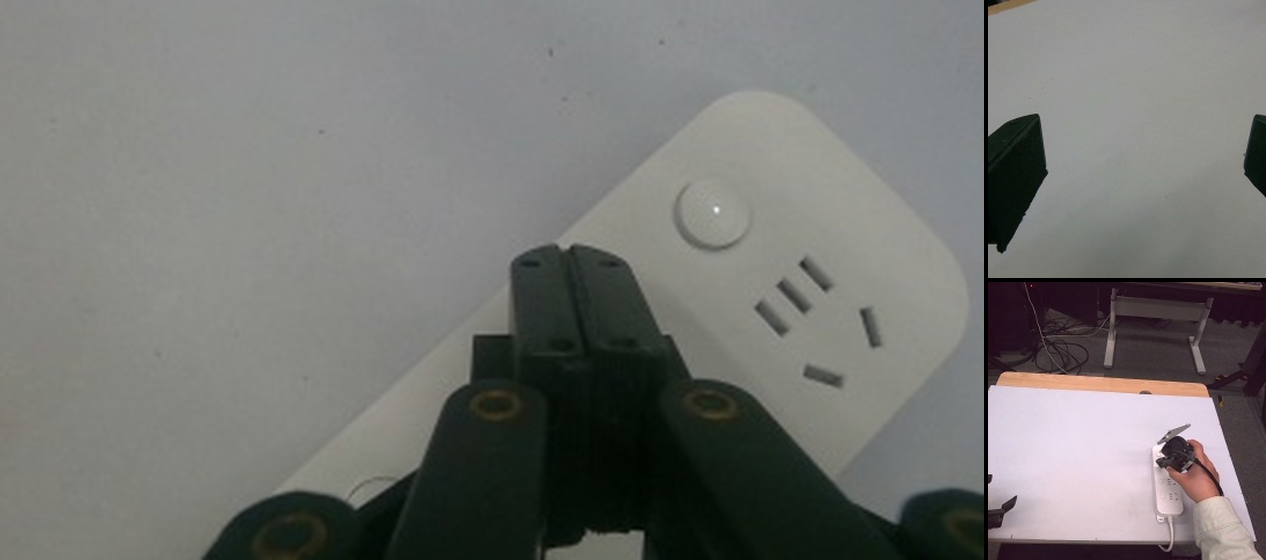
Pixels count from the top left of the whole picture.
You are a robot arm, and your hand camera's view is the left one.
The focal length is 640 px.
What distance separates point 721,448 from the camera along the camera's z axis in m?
0.064

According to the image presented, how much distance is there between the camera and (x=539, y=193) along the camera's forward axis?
0.522 feet

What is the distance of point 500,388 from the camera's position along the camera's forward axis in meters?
0.074

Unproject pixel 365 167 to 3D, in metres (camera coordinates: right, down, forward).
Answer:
(-0.032, -0.028, 0.159)

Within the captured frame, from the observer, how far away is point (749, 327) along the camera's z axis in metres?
0.125

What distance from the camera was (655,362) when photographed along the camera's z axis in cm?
7.4

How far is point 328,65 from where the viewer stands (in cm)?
16.3

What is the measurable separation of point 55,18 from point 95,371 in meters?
0.092

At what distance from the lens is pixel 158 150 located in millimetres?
158

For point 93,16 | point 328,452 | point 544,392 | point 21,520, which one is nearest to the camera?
point 544,392

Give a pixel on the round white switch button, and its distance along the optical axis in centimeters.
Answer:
[713,215], 12.8 centimeters

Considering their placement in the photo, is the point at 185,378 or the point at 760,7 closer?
the point at 185,378

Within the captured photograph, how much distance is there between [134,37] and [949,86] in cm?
21.6

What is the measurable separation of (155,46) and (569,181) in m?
0.112

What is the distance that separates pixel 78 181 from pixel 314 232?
6.0 cm

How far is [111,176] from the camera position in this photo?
0.514ft

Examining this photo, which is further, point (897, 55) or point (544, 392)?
point (897, 55)

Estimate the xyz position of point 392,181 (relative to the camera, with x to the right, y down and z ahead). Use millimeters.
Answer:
(-25, -24, 159)
